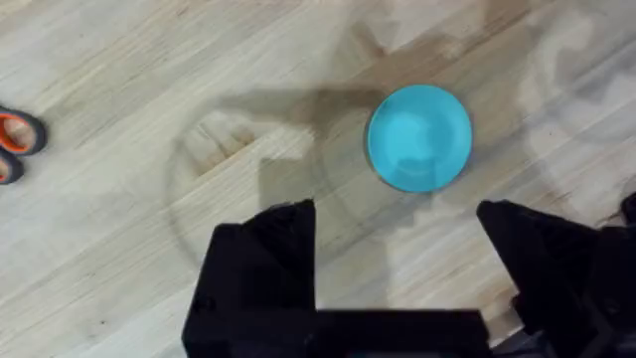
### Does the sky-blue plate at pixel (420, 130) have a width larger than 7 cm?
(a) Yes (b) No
a

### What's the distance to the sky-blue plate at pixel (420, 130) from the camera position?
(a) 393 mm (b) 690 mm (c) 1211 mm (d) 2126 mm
a

